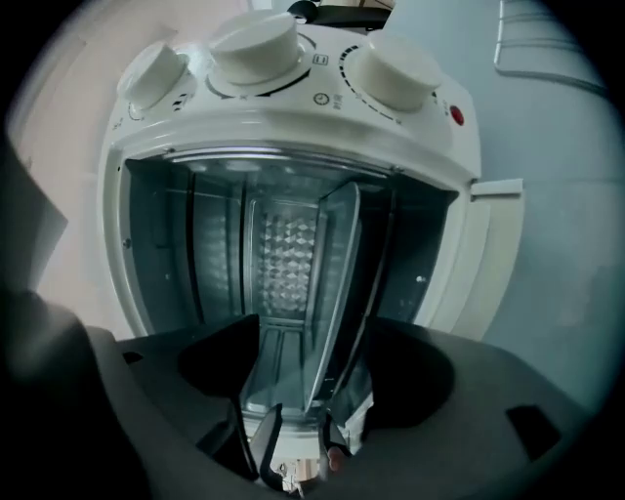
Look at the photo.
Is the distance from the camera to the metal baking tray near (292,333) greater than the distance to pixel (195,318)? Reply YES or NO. YES
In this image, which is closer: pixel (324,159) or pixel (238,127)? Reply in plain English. Pixel (238,127).
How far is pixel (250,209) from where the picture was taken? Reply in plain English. 27.2 cm or so.
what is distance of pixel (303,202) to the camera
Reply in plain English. Its depth is about 28.3 cm.
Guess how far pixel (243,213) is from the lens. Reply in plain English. The camera is 25.3 cm from pixel (243,213).
